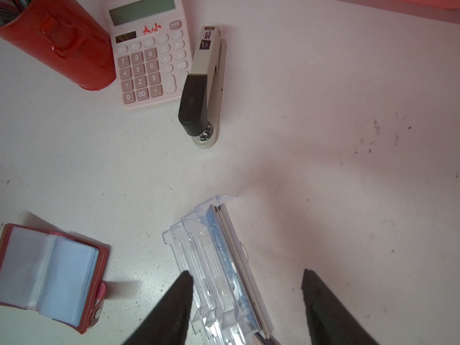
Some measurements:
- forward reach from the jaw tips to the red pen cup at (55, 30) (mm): 208
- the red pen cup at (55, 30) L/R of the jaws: left
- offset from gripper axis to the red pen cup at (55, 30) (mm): left 214; up 124
